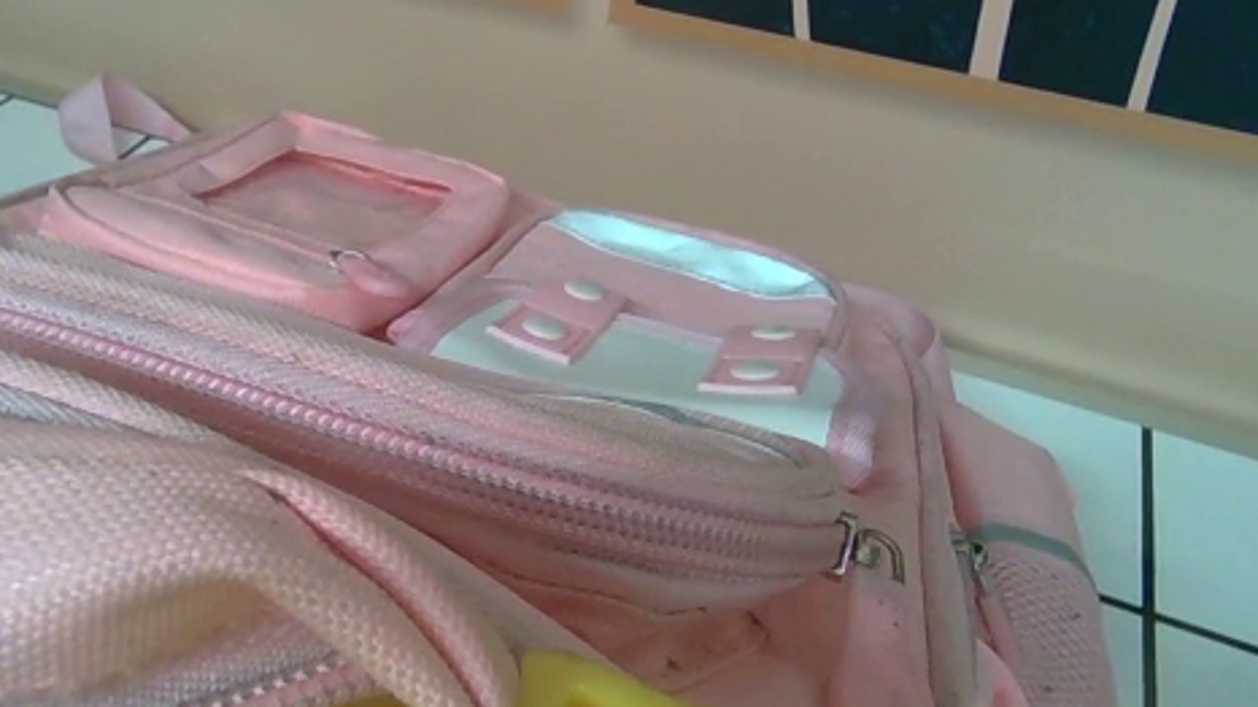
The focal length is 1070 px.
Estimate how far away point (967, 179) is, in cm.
44.2
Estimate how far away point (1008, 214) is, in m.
0.443
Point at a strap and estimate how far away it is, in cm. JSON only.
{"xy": [106, 111], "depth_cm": 56.7}
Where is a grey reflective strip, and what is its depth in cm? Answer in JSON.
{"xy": [1000, 532], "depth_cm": 31.2}
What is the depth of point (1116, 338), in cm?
45.2
